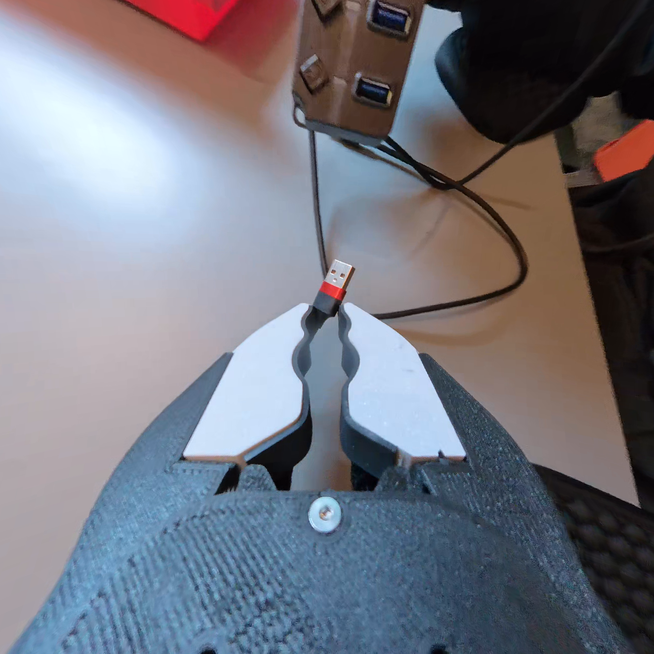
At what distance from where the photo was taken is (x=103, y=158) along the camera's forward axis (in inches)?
6.86

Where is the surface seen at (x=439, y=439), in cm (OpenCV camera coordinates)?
(2.8, 2.8, 6.7)

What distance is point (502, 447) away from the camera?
0.216 ft

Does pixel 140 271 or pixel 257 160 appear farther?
pixel 257 160

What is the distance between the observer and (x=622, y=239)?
25.1 centimetres

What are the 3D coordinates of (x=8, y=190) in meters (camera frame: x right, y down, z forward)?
(-0.183, -0.079, 0.158)

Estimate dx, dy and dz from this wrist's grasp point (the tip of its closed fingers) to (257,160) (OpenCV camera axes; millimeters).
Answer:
(-51, -113, 56)

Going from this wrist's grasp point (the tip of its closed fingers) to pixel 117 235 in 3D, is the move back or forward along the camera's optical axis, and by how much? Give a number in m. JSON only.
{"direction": "forward", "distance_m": 0.022}

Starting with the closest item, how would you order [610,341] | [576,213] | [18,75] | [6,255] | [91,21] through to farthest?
[6,255], [18,75], [91,21], [610,341], [576,213]

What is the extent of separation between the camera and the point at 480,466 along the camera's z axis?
0.202 ft

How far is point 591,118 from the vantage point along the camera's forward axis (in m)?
1.613

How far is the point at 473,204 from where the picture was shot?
0.239 metres

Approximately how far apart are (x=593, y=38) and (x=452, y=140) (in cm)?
15.0

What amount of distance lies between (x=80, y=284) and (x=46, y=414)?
70 millimetres

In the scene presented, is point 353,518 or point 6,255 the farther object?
point 6,255

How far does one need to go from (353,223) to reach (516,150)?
7.95 inches

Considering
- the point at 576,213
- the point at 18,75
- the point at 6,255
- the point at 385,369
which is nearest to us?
the point at 385,369

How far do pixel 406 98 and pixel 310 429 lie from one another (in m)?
0.302

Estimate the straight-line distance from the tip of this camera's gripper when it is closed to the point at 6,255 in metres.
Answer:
0.178

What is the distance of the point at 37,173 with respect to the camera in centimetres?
16.3

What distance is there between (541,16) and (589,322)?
25.5cm

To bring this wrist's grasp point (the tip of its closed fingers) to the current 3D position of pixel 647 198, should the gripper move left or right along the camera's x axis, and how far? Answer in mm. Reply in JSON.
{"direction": "right", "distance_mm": 277}

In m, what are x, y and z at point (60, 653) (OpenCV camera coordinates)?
(-0.035, 0.043, 0.036)

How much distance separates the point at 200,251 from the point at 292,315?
0.100 metres

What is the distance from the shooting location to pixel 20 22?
0.181 m

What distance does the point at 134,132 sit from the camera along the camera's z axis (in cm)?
18.3

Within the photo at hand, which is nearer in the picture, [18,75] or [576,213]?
[18,75]
